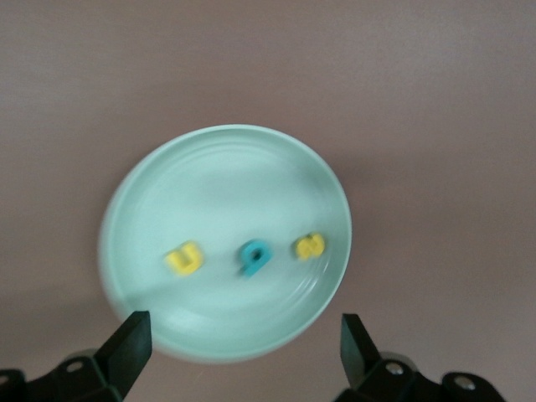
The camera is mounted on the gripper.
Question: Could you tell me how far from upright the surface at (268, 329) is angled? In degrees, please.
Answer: approx. 59 deg

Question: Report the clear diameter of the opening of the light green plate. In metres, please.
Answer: approx. 0.192 metres

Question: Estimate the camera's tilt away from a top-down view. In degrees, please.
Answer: approx. 19 deg

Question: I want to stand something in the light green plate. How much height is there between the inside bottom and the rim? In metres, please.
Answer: approx. 0.022 metres

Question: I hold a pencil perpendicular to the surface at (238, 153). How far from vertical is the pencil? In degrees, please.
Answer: approx. 19 deg

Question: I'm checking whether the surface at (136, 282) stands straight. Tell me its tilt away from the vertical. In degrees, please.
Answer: approx. 42 deg

